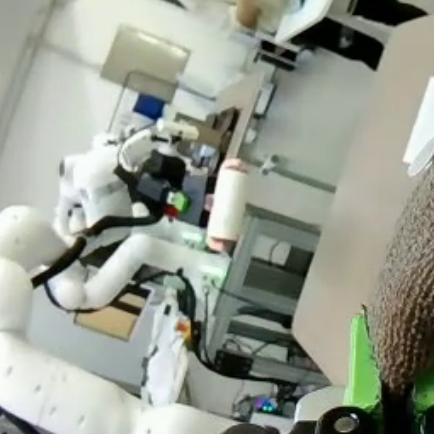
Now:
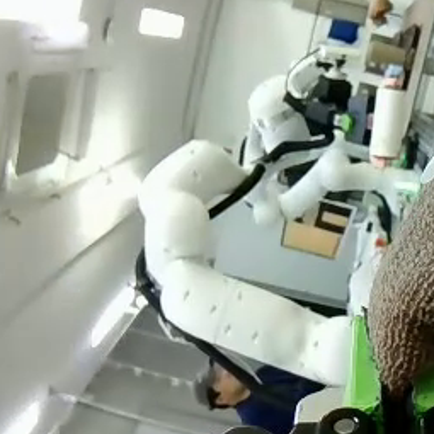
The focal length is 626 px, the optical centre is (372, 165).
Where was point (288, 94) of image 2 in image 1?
[119, 166]
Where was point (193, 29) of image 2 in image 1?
[0, 88]
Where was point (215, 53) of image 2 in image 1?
[19, 115]
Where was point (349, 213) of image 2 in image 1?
[148, 295]
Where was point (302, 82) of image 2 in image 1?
[132, 155]
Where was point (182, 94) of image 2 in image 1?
out of view
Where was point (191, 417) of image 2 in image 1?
out of view
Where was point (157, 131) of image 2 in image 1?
out of view
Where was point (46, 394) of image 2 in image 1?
out of view
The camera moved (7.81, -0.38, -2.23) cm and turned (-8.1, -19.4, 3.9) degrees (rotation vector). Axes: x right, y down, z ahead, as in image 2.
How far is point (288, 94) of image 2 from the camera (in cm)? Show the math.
Same point in image 1: (119, 166)
Lens distortion: too large to triangulate
Depth ≈ 117.9 cm
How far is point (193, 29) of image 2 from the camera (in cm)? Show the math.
Same point in image 1: (0, 88)
Lens distortion: too large to triangulate
Depth ≈ 500.3 cm
